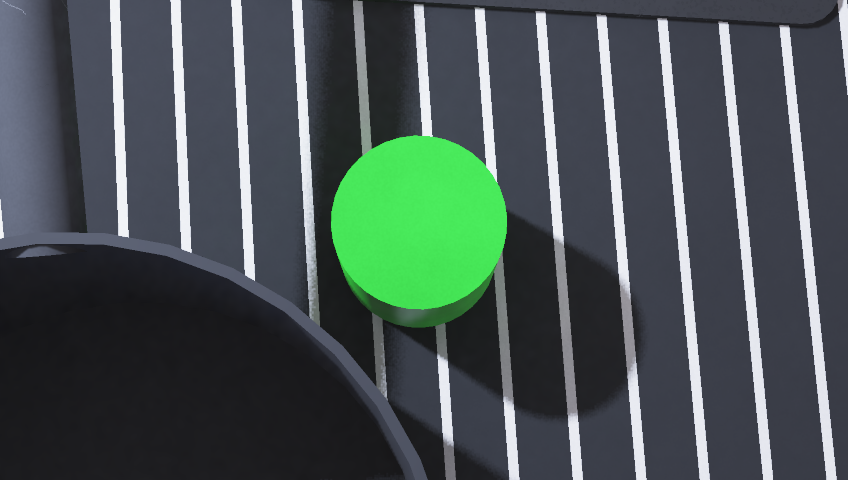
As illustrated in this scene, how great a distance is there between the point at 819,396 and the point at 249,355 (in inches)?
7.37

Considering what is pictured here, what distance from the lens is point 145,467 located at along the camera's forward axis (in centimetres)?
50.1

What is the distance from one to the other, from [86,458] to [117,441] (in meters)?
0.01

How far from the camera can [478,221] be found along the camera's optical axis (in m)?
0.46

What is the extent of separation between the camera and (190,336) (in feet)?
1.67

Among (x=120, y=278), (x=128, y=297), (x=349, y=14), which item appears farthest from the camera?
(x=349, y=14)

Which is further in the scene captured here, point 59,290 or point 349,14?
point 349,14

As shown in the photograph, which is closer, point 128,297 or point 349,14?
point 128,297

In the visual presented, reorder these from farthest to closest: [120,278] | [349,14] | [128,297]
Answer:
[349,14]
[128,297]
[120,278]

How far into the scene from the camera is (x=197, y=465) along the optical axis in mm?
501

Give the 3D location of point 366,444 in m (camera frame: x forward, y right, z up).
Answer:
(0.503, -0.019, -0.066)

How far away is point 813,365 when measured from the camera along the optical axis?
1.678ft

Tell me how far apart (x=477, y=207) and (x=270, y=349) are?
0.09 metres

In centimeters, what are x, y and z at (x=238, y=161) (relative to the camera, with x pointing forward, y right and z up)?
(52.1, -6.2, 2.6)

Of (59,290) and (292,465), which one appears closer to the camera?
(59,290)

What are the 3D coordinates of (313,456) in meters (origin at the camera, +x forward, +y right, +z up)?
(0.502, -0.036, -0.070)

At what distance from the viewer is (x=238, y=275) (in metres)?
0.40

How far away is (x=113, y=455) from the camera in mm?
502

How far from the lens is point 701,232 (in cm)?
51.8

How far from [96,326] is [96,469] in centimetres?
4.6

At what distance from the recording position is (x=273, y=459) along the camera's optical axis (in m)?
0.50

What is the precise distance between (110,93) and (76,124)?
117 millimetres

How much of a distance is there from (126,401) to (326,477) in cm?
7.0
